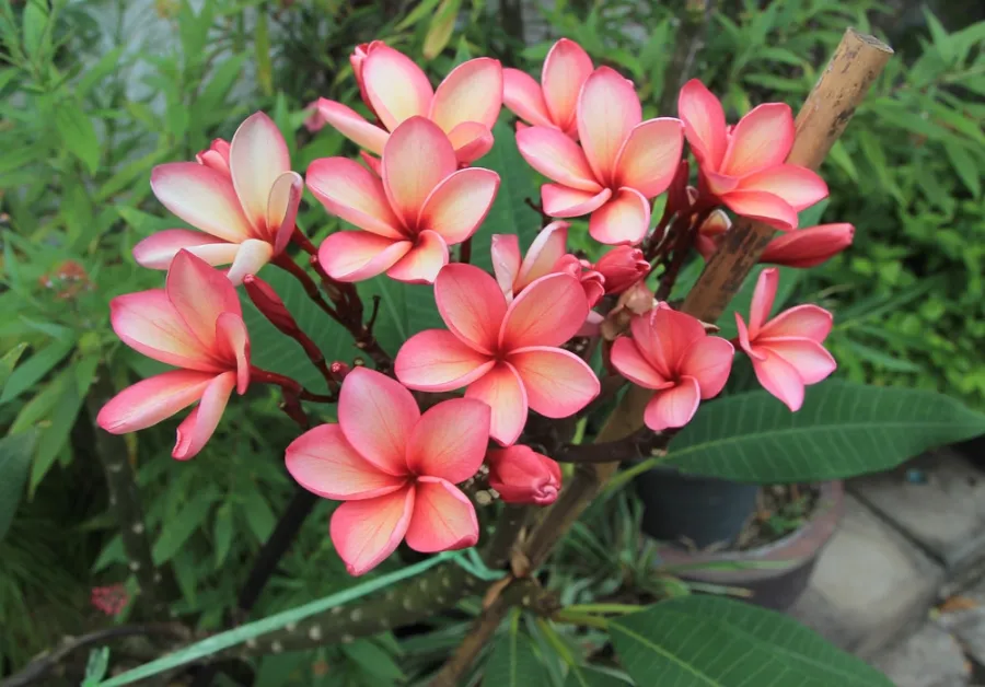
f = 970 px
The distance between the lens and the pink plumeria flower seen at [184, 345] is 0.35 metres.
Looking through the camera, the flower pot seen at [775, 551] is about 1.35 metres away.
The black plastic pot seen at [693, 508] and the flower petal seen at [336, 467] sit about 1.08 metres from each other.
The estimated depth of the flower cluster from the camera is 0.34 metres.
